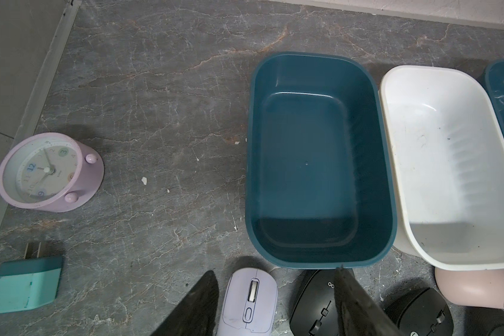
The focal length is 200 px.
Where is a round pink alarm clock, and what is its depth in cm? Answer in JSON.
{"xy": [51, 170], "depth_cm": 23.3}
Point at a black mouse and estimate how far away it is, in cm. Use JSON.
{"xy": [421, 315], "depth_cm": 23.1}
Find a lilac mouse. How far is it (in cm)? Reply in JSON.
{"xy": [250, 300], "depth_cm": 21.3}
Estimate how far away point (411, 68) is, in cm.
27.8
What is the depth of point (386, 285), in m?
0.260
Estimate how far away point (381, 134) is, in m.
0.241
